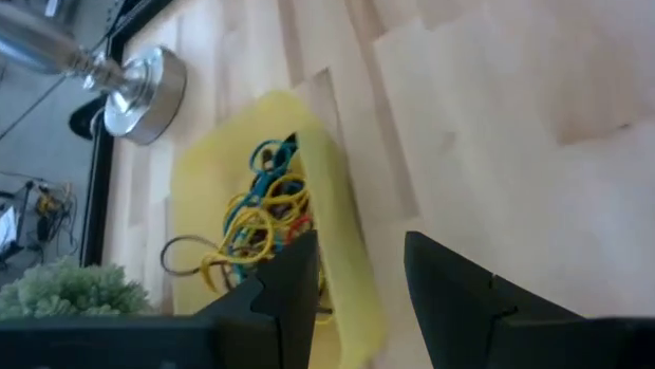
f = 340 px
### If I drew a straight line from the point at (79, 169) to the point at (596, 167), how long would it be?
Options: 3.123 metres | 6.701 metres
3.123 metres

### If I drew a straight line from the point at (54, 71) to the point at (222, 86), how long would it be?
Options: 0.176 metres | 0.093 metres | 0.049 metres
0.176 metres

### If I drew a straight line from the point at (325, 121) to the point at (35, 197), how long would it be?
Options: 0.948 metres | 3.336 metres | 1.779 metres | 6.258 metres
3.336 metres

